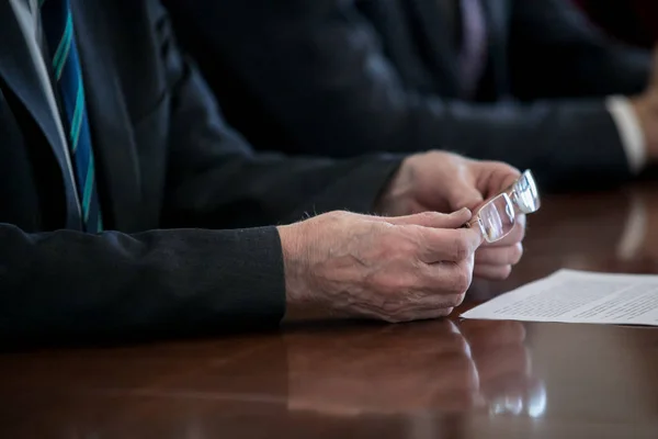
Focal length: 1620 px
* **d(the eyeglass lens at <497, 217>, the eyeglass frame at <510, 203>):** 0.02 m
